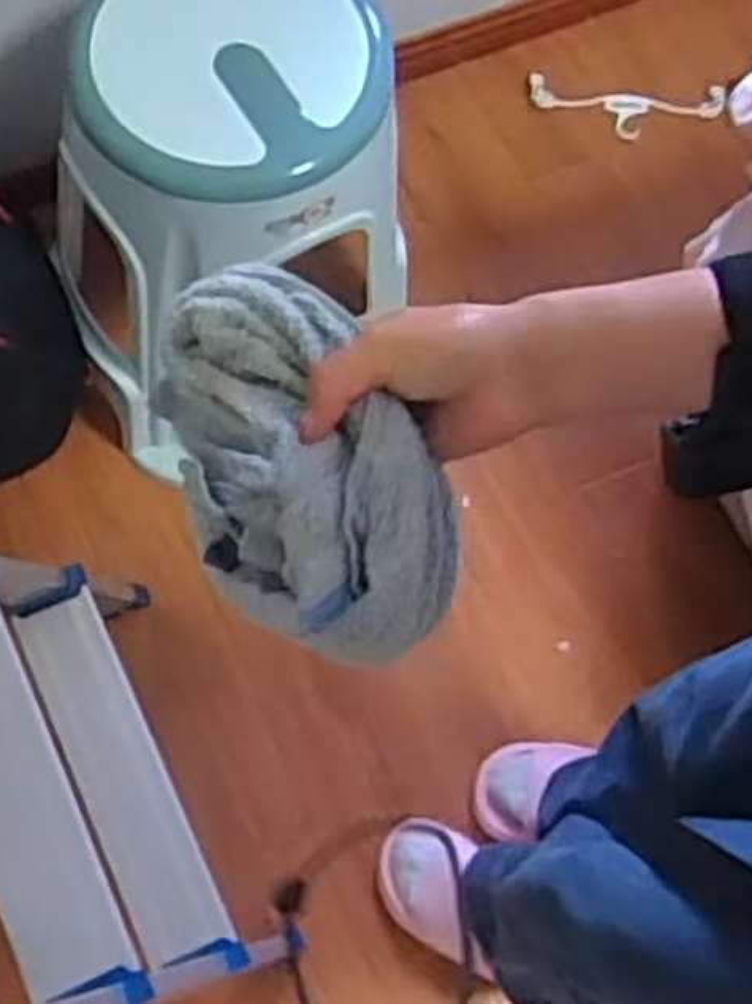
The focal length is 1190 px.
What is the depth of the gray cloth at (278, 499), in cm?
53.4
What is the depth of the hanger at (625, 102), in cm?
165.9
